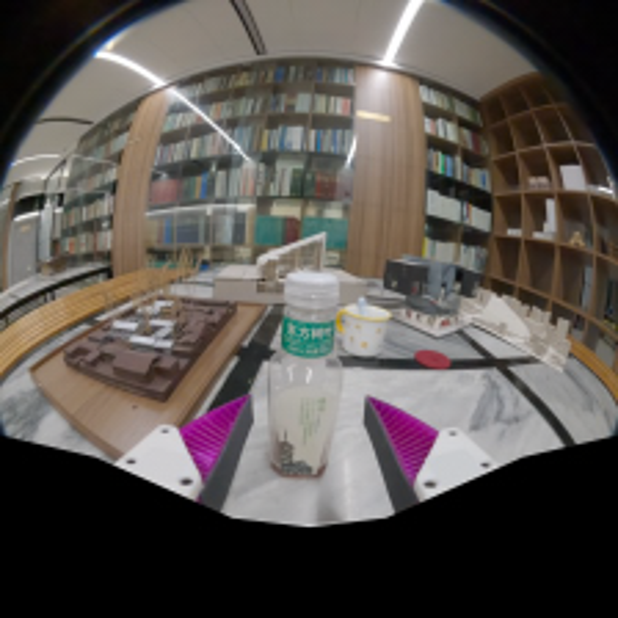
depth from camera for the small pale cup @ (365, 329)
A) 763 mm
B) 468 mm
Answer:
B) 468 mm
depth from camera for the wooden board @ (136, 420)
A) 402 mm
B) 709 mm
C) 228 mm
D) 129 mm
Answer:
C) 228 mm
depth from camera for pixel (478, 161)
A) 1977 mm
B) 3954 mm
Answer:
A) 1977 mm
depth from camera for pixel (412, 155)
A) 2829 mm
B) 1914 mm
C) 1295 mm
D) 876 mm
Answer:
B) 1914 mm
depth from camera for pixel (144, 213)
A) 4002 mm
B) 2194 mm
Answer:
B) 2194 mm
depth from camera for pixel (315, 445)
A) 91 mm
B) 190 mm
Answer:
B) 190 mm
